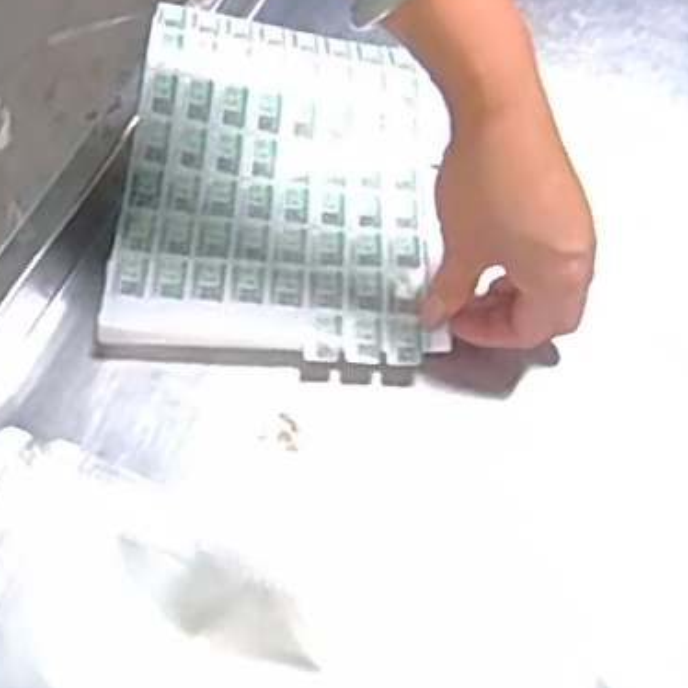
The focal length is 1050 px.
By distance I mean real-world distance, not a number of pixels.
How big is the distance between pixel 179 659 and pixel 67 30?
154.7 cm

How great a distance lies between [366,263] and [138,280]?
11.8 centimetres

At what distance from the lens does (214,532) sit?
47.7cm

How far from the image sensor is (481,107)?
427 mm

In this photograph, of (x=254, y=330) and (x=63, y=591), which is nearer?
(x=63, y=591)

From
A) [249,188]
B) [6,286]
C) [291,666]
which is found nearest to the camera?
[291,666]

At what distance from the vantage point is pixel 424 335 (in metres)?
0.52

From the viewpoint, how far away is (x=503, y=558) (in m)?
0.49

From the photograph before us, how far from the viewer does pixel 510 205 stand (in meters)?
0.45

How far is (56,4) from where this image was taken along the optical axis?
70.14 inches

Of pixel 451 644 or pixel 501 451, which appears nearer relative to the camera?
pixel 451 644

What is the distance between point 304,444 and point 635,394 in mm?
171

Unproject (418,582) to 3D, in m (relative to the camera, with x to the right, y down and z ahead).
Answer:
(0.032, 0.103, 0.484)

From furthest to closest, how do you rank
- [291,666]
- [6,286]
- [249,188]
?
1. [249,188]
2. [6,286]
3. [291,666]

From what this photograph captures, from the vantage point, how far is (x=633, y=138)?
61.6 centimetres

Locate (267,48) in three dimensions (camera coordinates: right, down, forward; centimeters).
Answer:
(-4.5, -17.3, 59.7)

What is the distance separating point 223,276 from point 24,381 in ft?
0.37

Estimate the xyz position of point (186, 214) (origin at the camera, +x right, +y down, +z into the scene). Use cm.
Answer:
(-8.5, -7.0, 55.6)

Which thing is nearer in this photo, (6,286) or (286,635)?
(286,635)

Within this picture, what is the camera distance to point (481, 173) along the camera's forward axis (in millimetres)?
444

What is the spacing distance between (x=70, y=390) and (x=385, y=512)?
166 millimetres

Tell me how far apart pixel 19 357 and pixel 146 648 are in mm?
173

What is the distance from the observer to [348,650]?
0.46 meters
